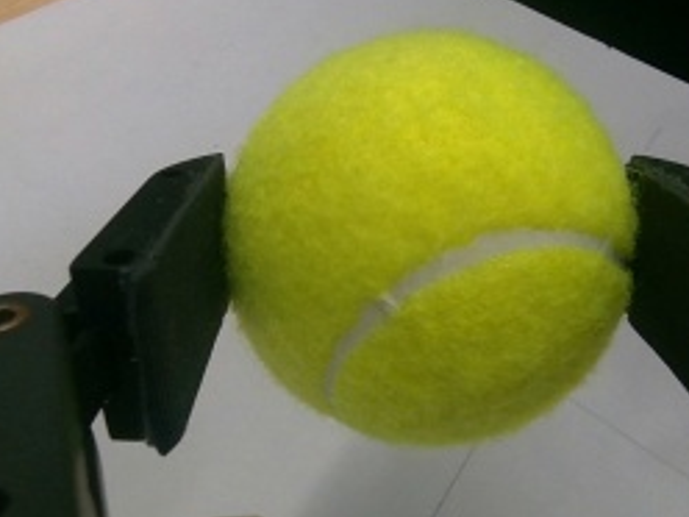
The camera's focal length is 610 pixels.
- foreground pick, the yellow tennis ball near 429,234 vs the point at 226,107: The yellow tennis ball near 429,234.
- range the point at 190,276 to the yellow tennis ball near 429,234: 1.5 inches.
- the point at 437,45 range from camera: 3.0 inches.
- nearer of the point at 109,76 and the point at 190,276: The point at 190,276.
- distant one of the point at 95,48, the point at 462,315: The point at 95,48.
